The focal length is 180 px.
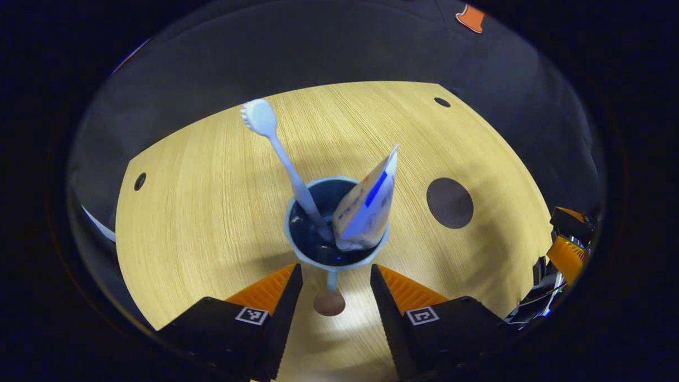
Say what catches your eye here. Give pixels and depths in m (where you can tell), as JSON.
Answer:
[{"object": "wooden desktop", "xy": [202, 209], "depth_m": 0.203}, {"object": "pale toothbrush", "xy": [280, 153]}, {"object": "dark round coaster", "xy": [449, 203], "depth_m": 0.245}, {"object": "light blue cup", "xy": [336, 232]}]

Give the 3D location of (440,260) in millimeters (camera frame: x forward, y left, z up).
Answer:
(201, -143, -111)

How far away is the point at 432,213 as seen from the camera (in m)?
0.236

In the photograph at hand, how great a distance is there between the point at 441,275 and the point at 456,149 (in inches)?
11.07

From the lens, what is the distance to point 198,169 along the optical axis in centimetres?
23.1

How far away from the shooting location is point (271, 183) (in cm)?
23.4

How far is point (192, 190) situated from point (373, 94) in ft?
1.431

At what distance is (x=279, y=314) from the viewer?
0.075 metres

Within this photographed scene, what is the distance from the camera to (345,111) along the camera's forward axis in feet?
1.038

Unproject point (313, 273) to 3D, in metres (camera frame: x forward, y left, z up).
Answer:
(0.189, 0.030, -0.112)

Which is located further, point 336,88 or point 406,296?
point 336,88

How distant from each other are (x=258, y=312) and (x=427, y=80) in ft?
2.158

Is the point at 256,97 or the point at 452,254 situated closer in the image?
the point at 452,254

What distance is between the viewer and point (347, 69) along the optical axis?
0.318 metres

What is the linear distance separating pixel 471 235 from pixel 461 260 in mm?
53

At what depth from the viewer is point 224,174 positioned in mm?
233

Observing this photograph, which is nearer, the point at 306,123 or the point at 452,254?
the point at 452,254

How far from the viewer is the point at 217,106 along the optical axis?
0.920ft
